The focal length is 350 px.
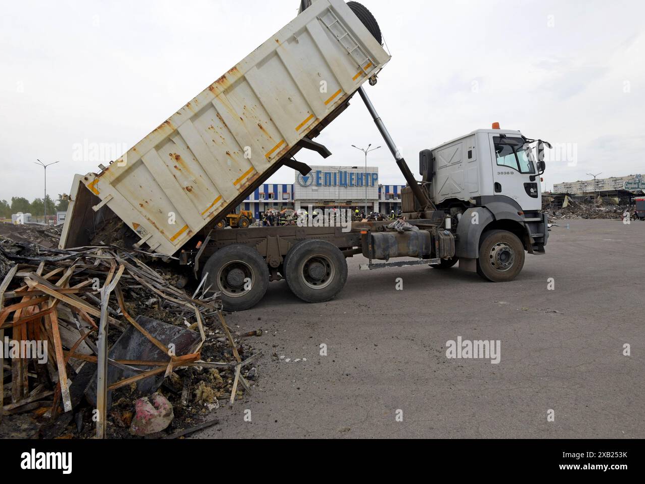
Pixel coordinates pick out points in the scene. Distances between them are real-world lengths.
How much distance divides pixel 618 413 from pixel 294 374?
2.77m

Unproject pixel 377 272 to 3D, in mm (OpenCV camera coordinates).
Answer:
(1534, 863, 9673)

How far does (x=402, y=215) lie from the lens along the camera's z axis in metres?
8.90

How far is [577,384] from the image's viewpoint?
3.19 m

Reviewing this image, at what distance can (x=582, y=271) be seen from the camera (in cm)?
867

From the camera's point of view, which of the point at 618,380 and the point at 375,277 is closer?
the point at 618,380

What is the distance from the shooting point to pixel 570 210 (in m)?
47.9

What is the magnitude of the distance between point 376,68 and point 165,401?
553 cm

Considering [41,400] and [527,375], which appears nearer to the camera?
[41,400]

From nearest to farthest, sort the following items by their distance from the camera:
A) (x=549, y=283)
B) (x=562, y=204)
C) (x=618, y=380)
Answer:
(x=618, y=380)
(x=549, y=283)
(x=562, y=204)

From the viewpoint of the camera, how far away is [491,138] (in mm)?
7484

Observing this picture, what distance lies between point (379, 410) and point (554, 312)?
4.00 metres

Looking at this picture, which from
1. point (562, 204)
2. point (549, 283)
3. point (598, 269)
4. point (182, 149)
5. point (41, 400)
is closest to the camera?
point (41, 400)

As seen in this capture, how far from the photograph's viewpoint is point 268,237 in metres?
6.33

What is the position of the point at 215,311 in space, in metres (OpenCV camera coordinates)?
(-1.32, 0.85, 4.27)

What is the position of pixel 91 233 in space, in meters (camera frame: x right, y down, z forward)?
(-3.67, -0.13, 5.51)

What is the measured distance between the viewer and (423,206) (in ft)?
27.6

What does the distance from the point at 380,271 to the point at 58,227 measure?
884 cm

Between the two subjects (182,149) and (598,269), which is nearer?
(182,149)

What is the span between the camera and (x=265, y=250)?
6.31 metres

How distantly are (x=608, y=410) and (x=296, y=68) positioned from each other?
18.6 feet

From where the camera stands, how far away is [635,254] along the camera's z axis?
11.2 meters

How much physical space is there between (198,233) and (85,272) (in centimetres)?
226
